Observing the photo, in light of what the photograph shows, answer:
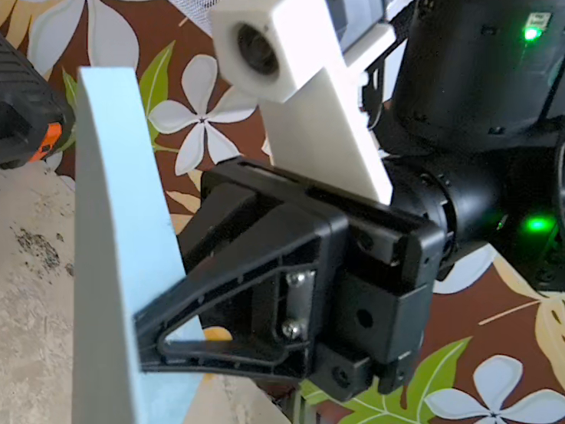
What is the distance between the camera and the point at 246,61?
7.43 inches

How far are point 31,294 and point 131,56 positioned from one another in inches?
14.59

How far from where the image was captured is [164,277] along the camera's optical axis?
0.618ft

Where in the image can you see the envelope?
(106, 319)

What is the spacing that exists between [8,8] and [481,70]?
0.692 m

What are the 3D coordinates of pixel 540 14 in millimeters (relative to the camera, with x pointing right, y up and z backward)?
(86, 66, -234)

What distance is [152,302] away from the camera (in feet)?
0.590

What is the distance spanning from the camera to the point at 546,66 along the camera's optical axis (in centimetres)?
24.4

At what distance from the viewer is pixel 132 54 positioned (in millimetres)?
699

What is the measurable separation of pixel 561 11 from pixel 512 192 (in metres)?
0.080

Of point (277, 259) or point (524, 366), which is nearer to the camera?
point (277, 259)

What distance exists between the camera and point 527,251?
28.7 cm

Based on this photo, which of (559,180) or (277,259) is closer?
(277,259)

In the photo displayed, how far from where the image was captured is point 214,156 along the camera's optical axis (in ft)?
2.360

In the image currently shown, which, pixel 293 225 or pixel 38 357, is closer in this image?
pixel 293 225

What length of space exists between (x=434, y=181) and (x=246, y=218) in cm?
9.0

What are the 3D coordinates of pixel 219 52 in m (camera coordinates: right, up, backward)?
(-0.024, 0.053, -0.191)

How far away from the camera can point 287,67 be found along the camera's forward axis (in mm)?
175
